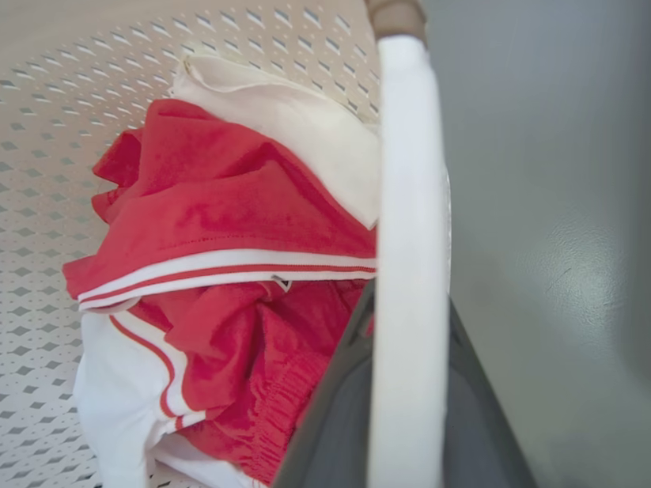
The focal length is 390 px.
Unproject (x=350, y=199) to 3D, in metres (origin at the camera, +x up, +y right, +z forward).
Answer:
(0.020, 0.012, 0.173)

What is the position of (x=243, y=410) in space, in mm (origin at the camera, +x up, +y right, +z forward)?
(-72, -35, 171)

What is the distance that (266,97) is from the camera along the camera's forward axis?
0.598 ft

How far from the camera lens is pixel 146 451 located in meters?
0.18

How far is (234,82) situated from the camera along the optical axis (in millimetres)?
187

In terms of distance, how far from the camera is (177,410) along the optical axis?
174mm

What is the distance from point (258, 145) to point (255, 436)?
0.410 feet

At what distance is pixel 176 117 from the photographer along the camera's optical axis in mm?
185

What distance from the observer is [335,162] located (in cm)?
17.5

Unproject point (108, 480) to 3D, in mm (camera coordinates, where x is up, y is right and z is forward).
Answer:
(-106, -96, 182)

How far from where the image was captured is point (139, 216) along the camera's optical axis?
6.80 inches

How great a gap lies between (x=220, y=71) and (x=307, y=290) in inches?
4.28

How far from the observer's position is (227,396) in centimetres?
16.9

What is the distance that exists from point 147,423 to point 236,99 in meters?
0.15

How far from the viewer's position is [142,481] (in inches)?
6.93

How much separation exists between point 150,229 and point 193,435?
0.308ft
